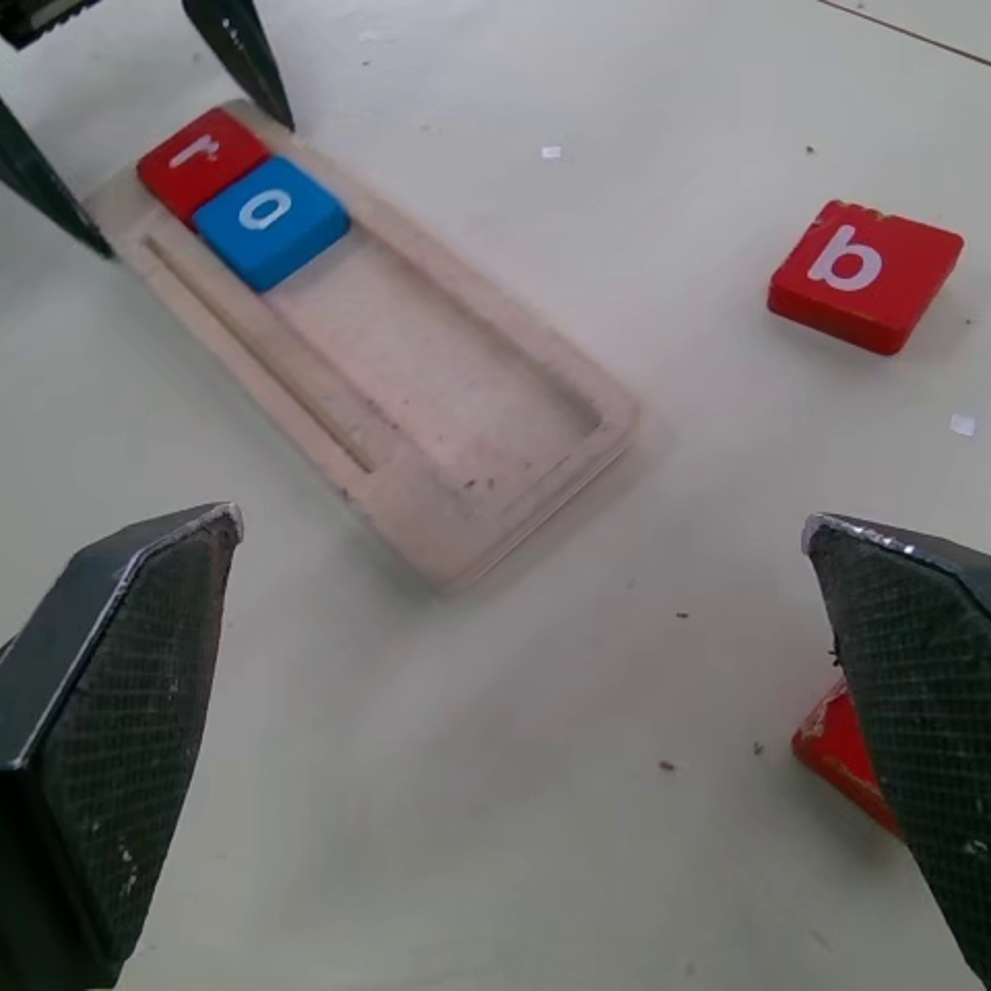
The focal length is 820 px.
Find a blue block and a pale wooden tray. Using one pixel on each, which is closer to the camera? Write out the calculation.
Blue block: at (273, 221), depth ~ 21.9 cm
Pale wooden tray: at (444, 407), depth ~ 18.6 cm
Compare the depths: 18.6 < 21.9
Closer to the camera: pale wooden tray
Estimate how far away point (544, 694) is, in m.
0.147
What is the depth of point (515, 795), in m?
0.139
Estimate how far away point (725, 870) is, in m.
0.127
